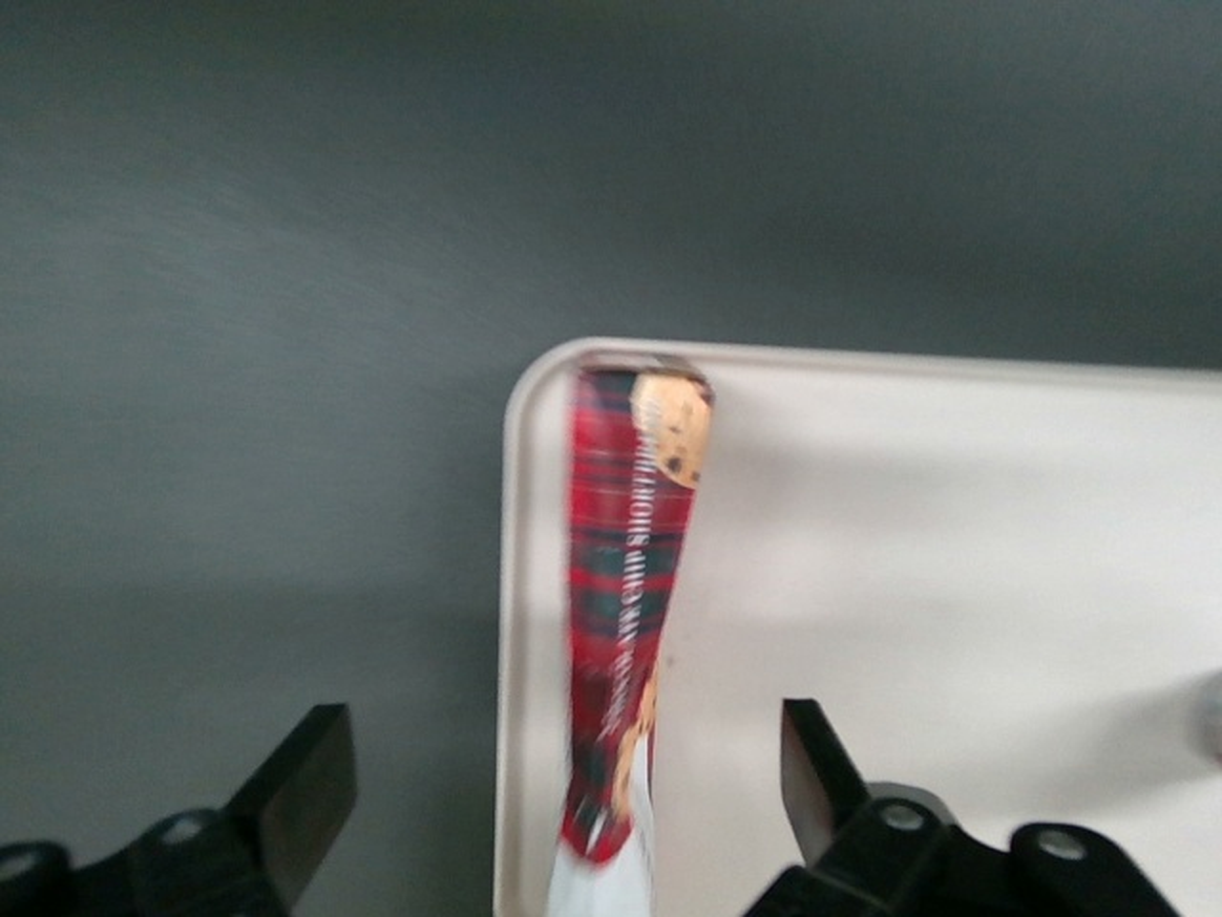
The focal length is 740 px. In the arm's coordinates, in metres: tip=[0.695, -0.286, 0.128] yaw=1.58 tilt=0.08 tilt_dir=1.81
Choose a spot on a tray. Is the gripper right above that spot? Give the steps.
Tray: at (917, 633)
Going straight down, the gripper lands at: (557, 560)
Offset right in the picture ≈ 0.145 m
Offset up in the picture ≈ -0.036 m
Picture right, in the arm's axes = (cos(yaw), sin(yaw)) = (cos(1.58), sin(1.58)) = (-0.009, 1.000)
Picture up, in the arm's axes = (-sin(yaw), cos(yaw)) = (-1.000, -0.009)
Move = offset right * picture right + offset up * picture up = 0.145 * (-0.009, 1.000) + (-0.036) * (-1.000, -0.009) = (0.035, 0.145) m
New position = tip + move = (0.695, -0.286) + (0.035, 0.145) = (0.730, -0.141) m
Length of the move = sqrt(0.035^2 + 0.145^2) = 0.149 m
Lined up (within 0.02 m)? 0.149 >= 0.02, so no
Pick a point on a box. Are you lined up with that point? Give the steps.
Box: at (631, 575)
Going straight down, the gripper lands at: (557, 560)
Offset right in the picture ≈ 0.021 m
Offset up in the picture ≈ 0.013 m (as if seen from straight overhead; perspective puts the point's pixel below the landing spot)
Picture right, in the arm's axes = (cos(yaw), sin(yaw)) = (cos(1.58), sin(1.58)) = (-0.009, 1.000)
Picture up, in the arm's axes = (-sin(yaw), cos(yaw)) = (-1.000, -0.009)
Move = offset right * picture right + offset up * picture up = 0.021 * (-0.009, 1.000) + 0.013 * (-1.000, -0.009) = (-0.013, 0.021) m
New position = tip + move = (0.695, -0.286) + (-0.013, 0.021) = (0.682, -0.265) m
Length of the move = sqrt((-0.013)^2 + 0.021^2) = 0.025 m
Lined up (within 0.02 m)? 0.025 >= 0.02, so no
